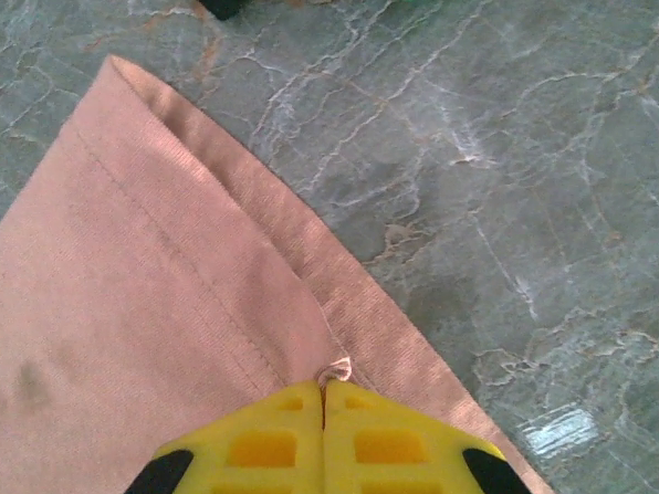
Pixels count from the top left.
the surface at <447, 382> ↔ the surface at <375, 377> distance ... 20 mm
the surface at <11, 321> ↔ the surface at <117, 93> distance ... 77 mm
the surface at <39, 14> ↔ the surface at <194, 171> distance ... 66 mm
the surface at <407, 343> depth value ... 119 mm
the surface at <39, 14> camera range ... 123 mm
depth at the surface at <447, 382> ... 119 mm
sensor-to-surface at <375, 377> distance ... 119 mm
